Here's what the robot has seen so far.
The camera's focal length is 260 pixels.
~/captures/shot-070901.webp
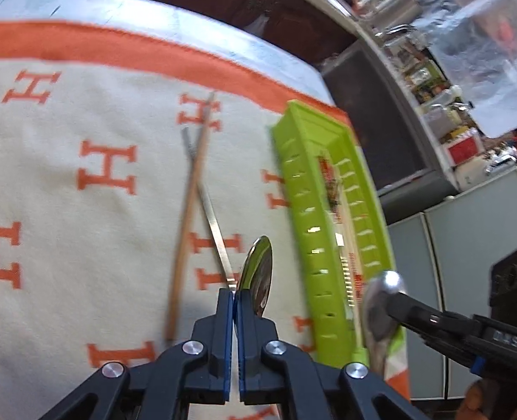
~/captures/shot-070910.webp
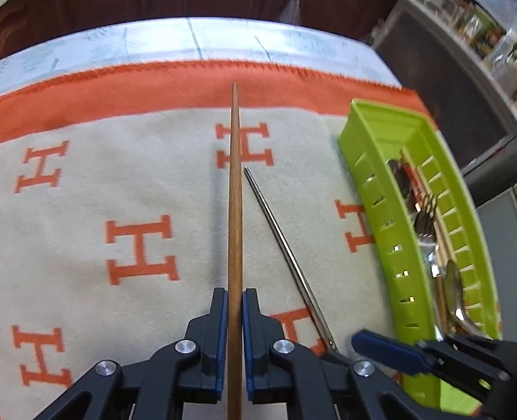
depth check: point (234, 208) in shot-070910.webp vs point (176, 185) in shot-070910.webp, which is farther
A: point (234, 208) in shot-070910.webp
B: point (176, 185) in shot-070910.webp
B
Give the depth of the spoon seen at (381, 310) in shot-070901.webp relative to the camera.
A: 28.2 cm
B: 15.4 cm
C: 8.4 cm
B
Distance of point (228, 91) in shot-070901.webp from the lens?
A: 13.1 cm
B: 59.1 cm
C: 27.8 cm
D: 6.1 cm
C
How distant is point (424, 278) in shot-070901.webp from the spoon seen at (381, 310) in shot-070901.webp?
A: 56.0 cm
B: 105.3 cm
A
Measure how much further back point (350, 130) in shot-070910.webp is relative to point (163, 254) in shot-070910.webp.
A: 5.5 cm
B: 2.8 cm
A
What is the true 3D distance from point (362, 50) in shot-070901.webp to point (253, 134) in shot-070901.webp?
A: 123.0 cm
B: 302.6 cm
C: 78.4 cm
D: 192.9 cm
C
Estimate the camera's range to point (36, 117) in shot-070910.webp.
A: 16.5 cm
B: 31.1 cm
A
